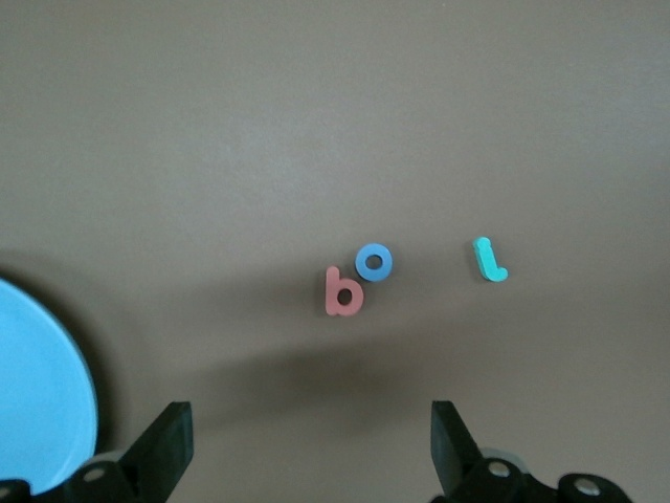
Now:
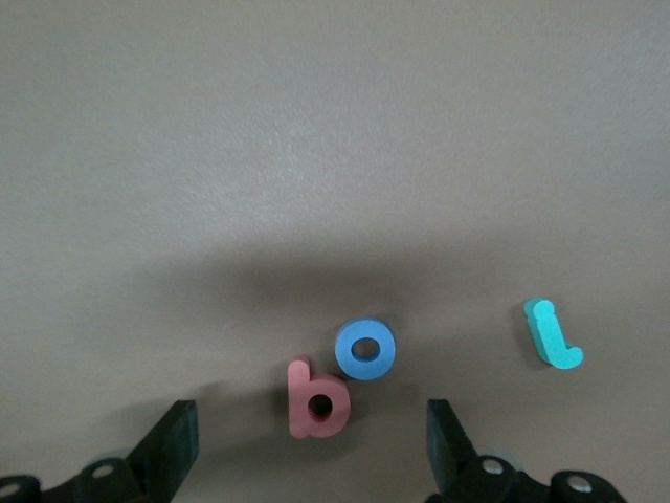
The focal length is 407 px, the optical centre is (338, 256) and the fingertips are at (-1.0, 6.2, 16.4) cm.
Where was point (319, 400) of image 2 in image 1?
[344, 292]
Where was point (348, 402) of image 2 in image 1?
[362, 295]
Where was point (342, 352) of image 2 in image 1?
[360, 263]
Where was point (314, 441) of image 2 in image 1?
[341, 318]
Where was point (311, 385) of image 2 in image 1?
[340, 282]
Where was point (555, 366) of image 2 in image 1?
[490, 279]
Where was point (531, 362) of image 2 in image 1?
[476, 277]
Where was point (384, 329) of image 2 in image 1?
[386, 250]
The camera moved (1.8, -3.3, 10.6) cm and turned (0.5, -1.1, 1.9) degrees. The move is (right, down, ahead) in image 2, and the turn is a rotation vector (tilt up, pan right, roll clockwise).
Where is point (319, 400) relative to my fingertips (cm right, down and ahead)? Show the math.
In image 1: (344, 292)
Lens distortion: small
With the camera's turn undone = (344, 292) rotated by (-0.5, 1.1, -1.9) degrees = (353, 295)
Shift in y = 295 - 400 = -105 px
Pixels from centre = 295 - 256 = 39 px
Depth = (focal length * move down - pixels from centre * move ahead) / shift = (407 * (-3.3) - 39 * 10.6) / (-105) = (-1343.1 - 413.4) / (-105) = -1756.5 / (-105) = 16.7 cm
Right of the camera = (x - centre x) * depth / focal length = (319 - 338) * 16.7 / 407 = -0.8 cm
Down from the camera = (y - centre y) * depth / focal length = (400 - 256) * 16.7 / 407 = 5.9 cm
From the fingertips = (right, down, depth) - fingertips = (-0.8, 5.9, 16.7) - (-1.0, 6.2, 16.4) = (0.2, -0.3, 0.3) cm
Between the fingers? yes
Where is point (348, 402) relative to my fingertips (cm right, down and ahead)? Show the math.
In image 1: (362, 295)
Lens distortion: small
With the camera's turn undone = (362, 295) rotated by (-0.5, 1.1, -1.9) degrees = (371, 298)
Shift in y = 298 - 402 = -104 px
Pixels from centre = 298 - 256 = 42 px
Depth = (focal length * move down - pixels from centre * move ahead) / shift = (407 * (-3.3) - 42 * 10.6) / (-104) = (-1343.1 - 445.2) / (-104) = -1788.3 / (-104) = 17.2 cm
Right of the camera = (x - centre x) * depth / focal length = (348 - 338) * 17.2 / 407 = 0.4 cm
Down from the camera = (y - centre y) * depth / focal length = (402 - 256) * 17.2 / 407 = 6.2 cm
From the fingertips = (right, down, depth) - fingertips = (0.4, 6.2, 17.2) - (-1.0, 6.2, 16.4) = (1.4, 0.0, 0.8) cm
Between the fingers? maybe
